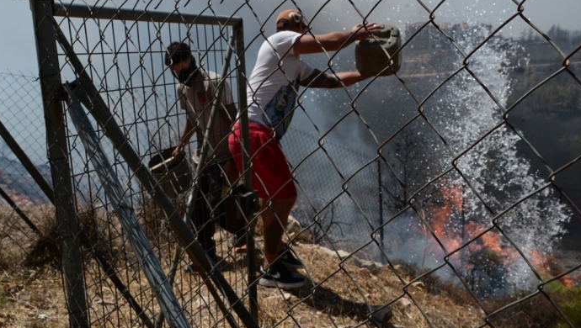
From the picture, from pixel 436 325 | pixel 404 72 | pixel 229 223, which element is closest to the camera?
pixel 229 223

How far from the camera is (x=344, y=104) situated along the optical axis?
21.8 meters

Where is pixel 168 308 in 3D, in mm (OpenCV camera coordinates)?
(-406, 482, 1812)

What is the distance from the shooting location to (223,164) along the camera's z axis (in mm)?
3577

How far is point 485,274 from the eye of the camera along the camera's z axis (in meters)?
15.2

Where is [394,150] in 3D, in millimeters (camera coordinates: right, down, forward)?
(3525, -444, 18437)

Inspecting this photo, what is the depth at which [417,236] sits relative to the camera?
1739 centimetres

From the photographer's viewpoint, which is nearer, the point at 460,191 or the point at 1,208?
the point at 1,208

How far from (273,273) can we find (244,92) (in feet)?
5.11

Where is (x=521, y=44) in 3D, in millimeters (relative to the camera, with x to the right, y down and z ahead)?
(9001, -4642, 21190)

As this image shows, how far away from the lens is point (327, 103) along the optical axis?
75.4 feet

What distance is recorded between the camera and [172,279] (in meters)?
2.38

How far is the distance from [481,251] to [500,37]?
11034 millimetres

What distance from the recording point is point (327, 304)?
3.94m

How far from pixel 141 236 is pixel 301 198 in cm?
847

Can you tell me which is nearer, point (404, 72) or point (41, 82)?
point (41, 82)

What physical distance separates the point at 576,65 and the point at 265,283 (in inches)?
673

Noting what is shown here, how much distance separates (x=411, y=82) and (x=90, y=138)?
21.5m

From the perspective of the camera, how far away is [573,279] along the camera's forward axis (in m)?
15.0

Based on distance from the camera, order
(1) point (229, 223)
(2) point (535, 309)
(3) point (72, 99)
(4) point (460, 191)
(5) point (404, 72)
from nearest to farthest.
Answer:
(3) point (72, 99) → (1) point (229, 223) → (2) point (535, 309) → (4) point (460, 191) → (5) point (404, 72)

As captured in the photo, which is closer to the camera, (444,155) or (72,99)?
(72,99)

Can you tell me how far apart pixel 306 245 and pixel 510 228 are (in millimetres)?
14925

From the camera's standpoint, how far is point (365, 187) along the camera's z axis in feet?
37.9
